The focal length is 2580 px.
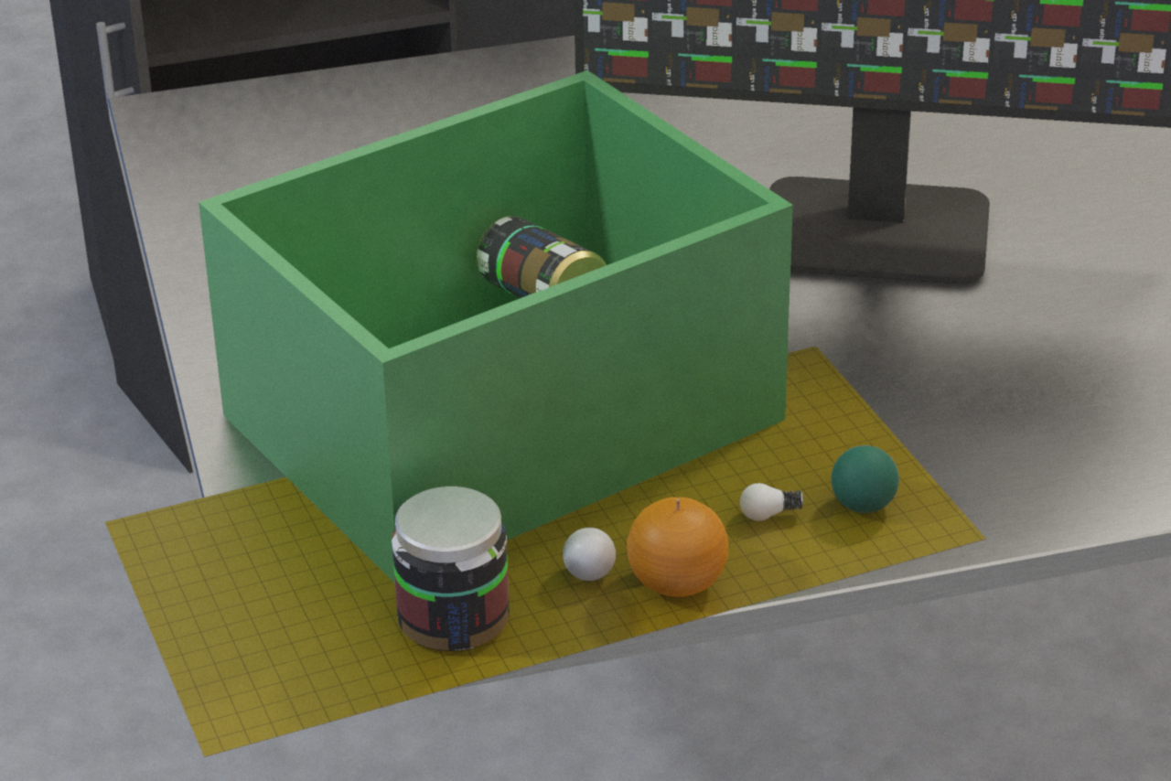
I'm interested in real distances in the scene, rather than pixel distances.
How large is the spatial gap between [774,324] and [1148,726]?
3.728 ft

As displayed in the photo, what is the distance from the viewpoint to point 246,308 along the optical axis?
216.8 centimetres

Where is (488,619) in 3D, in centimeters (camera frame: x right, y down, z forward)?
(-7.6, 17.9, 201.9)

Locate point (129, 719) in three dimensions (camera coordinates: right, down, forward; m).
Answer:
(-0.557, 0.402, 3.153)

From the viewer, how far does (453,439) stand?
2055 millimetres

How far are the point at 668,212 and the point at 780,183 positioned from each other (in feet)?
1.09

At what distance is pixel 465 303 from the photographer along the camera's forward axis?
2389 mm

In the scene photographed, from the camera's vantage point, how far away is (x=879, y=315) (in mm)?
2419

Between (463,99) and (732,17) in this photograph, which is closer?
(732,17)

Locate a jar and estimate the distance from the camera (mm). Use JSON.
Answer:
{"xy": [450, 569], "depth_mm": 1978}

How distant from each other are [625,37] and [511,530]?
562mm

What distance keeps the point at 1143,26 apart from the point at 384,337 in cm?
75.1

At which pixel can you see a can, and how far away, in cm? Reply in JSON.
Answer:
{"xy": [530, 257], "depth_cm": 228.5}

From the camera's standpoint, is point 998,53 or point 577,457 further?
point 998,53

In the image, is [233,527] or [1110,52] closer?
[233,527]

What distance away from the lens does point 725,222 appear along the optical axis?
2.13 metres

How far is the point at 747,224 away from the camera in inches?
84.12

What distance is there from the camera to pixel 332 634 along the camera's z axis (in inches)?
80.70

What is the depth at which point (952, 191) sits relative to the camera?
2.59m
